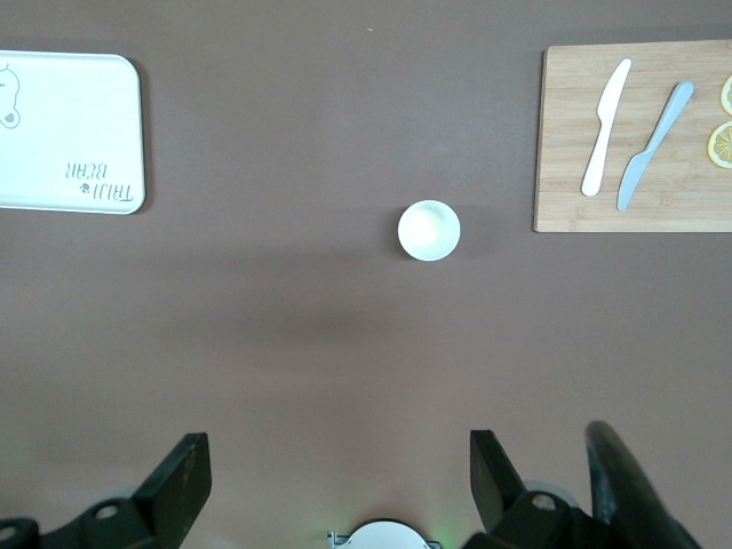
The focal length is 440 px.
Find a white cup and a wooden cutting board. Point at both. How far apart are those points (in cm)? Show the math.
White cup: pixel (428, 223), depth ≈ 59.8 cm
Wooden cutting board: pixel (682, 195), depth ≈ 58.6 cm
Gap across the image ≈ 34.1 cm
Depth gap = 59.8 − 58.6 = 1.2 cm
Total distance = √(gap across the image² + depth gap²) = √(34.1² + 1.2²) = 34.1 cm
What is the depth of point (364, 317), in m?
0.667
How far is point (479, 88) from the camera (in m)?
0.592
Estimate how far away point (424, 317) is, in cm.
66.0
